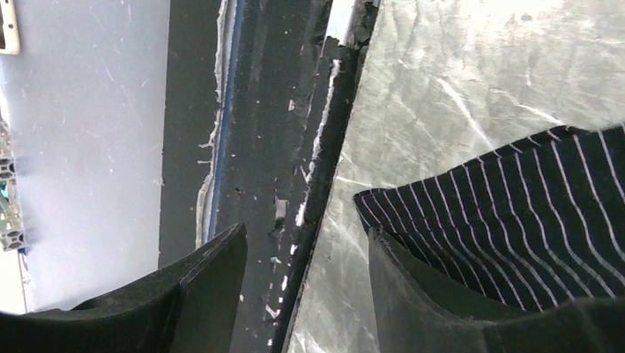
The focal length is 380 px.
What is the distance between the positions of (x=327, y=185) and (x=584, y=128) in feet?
0.309

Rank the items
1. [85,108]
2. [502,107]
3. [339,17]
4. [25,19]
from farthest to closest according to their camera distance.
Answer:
[25,19] → [85,108] → [339,17] → [502,107]

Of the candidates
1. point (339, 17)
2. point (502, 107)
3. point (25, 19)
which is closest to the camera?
point (502, 107)

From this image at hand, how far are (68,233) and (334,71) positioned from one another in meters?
0.397

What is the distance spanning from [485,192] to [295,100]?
3.42 inches

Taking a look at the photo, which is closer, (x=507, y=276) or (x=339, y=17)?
(x=507, y=276)

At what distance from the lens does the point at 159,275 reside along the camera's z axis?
0.096 meters

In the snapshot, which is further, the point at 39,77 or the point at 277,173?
the point at 39,77

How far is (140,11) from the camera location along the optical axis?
0.760 feet

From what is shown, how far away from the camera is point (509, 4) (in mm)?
109

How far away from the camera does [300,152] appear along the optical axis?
0.561 feet

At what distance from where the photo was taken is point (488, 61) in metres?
0.115

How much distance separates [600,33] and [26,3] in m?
0.455

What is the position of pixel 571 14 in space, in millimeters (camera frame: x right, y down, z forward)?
(68, -43, 100)

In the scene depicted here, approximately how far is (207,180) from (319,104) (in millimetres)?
88

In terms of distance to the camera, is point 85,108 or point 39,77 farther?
point 39,77

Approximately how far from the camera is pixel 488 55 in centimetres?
11.5

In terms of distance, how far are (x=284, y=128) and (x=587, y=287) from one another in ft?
0.413

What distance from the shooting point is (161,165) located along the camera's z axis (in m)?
0.246

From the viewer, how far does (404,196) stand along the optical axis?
140 millimetres

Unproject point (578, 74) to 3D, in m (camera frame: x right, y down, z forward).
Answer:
(0.071, -0.027, 0.101)

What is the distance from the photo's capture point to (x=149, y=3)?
0.224m

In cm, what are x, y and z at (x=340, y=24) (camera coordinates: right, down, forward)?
(1.1, -5.8, 14.6)
